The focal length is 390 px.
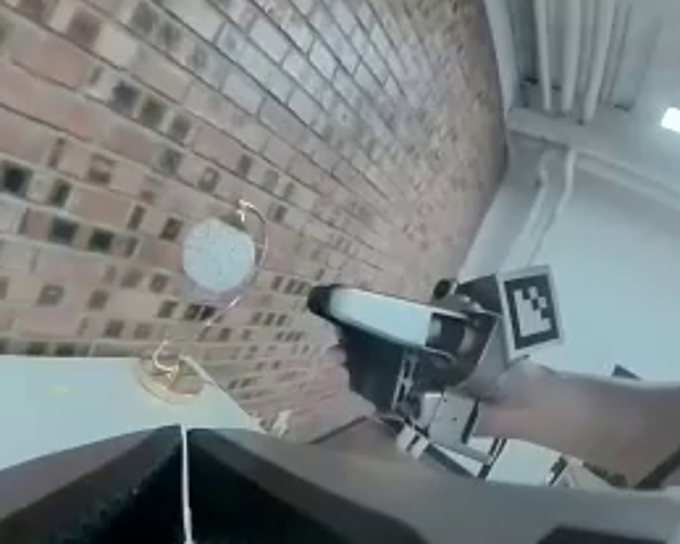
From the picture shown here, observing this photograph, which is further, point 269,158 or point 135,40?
point 269,158

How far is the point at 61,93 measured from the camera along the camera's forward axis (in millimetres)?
420

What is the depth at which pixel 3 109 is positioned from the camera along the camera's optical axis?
36.0cm

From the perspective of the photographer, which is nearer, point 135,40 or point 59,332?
point 135,40

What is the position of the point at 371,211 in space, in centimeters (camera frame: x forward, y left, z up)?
(145.9, -11.6, 21.2)

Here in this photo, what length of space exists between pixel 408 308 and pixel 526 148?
336.7cm

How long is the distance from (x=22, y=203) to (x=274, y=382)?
1203 millimetres

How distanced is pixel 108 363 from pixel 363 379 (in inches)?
23.14

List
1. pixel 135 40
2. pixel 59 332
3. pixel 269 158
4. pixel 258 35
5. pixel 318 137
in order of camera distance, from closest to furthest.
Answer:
pixel 135 40, pixel 59 332, pixel 258 35, pixel 269 158, pixel 318 137

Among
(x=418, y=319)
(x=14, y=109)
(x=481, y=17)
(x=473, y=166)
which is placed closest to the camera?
(x=418, y=319)

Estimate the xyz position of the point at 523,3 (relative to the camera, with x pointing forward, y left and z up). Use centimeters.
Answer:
(226.4, -127.3, 158.3)

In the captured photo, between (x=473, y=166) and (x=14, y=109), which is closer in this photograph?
(x=14, y=109)

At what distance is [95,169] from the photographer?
0.523 m

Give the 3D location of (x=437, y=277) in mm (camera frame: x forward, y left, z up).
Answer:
(2898, -672, -40)

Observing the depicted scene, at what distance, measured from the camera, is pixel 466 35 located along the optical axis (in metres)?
1.573

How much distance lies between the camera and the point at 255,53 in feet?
2.270

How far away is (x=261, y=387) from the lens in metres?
1.436

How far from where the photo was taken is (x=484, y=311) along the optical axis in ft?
1.047

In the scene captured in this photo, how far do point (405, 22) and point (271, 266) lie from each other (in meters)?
0.840

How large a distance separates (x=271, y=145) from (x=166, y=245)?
330 millimetres

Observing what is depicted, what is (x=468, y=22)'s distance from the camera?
1554 millimetres

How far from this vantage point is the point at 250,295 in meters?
1.074

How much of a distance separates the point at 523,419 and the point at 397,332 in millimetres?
134
